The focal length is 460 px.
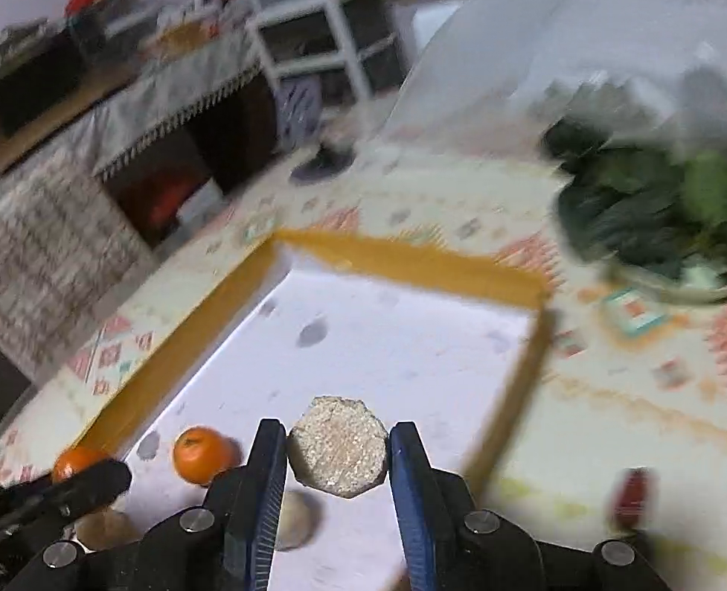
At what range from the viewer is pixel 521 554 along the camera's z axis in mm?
68

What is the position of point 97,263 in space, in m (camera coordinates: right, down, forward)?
(-0.586, -0.076, 0.892)

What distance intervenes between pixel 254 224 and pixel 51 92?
1.043 meters

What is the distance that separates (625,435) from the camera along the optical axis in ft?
0.683

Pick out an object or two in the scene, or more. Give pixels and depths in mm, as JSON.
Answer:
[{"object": "orange", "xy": [204, 455], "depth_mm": 241}, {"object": "beige octagonal cake", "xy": [338, 457], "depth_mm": 112}]

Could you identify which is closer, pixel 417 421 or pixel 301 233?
pixel 417 421

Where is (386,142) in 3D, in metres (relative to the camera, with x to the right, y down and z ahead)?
(0.028, -0.173, 0.500)

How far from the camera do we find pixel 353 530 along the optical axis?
0.212 meters

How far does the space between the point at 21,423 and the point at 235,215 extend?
33.8 cm

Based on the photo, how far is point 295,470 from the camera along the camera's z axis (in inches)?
4.36

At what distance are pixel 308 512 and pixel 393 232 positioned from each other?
0.254 m

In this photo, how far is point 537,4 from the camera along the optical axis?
0.386 metres

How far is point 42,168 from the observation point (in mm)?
776

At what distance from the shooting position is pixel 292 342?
329 mm

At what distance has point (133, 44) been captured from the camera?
51.46 inches

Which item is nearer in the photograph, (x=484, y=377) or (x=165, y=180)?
(x=484, y=377)

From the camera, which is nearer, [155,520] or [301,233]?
[155,520]

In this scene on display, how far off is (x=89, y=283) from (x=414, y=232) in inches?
31.88
